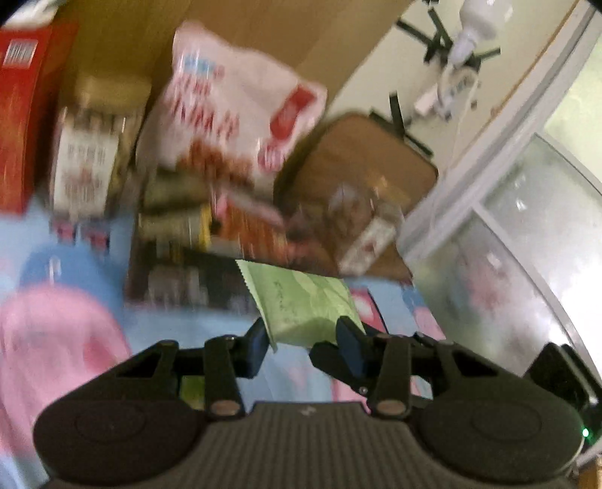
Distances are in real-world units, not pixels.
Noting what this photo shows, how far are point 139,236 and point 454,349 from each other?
200mm

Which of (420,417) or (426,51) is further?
(426,51)

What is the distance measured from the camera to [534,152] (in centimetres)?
47.8

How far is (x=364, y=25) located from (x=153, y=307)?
1.460ft

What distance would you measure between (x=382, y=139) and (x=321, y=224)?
195 mm

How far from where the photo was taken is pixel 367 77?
0.372 m

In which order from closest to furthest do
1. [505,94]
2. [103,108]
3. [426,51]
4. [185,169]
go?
1. [103,108]
2. [185,169]
3. [426,51]
4. [505,94]

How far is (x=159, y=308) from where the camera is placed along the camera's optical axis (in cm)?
22.7

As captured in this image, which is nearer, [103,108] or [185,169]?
[103,108]

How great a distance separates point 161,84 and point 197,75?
54 mm

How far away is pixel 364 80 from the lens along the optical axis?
374mm

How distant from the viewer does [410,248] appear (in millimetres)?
706

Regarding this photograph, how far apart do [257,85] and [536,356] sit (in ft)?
2.409

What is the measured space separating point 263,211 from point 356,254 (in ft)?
0.514

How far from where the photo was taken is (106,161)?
0.202 m

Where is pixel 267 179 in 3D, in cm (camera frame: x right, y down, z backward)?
(-5.3, -10.2, -35.1)

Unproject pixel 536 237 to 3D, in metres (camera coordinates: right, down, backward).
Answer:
(0.522, -0.049, -0.480)

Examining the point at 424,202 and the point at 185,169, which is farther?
the point at 424,202

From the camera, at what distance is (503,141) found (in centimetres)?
52.9

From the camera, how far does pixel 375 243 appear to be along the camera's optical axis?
414 millimetres

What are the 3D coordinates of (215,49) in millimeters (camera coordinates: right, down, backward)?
(-105, -236, -239)

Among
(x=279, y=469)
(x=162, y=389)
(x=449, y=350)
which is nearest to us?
(x=279, y=469)

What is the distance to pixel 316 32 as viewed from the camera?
286 millimetres
